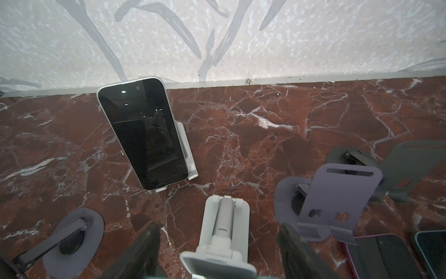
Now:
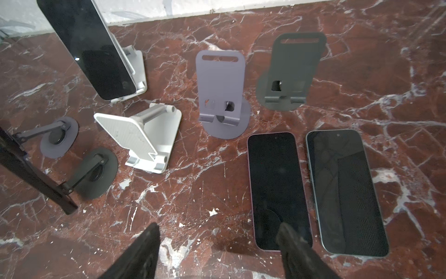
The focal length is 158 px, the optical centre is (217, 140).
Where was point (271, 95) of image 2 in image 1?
hidden
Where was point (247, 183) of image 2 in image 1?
out of view
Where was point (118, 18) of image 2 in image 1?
hidden
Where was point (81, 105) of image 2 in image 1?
[106, 190]
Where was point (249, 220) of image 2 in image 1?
out of view
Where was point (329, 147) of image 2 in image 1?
out of view
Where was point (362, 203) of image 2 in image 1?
out of view
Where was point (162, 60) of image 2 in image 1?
[208, 133]
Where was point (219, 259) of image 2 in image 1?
out of view
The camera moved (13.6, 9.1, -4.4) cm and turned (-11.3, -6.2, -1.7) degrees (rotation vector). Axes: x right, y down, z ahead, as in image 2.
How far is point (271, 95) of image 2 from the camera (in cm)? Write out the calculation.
Match in image 1: hidden, so can't triangulate
Depth ≈ 23.5 cm
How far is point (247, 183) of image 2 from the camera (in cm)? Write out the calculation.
Match in image 1: out of view, so can't triangulate
Depth ≈ 23.4 cm
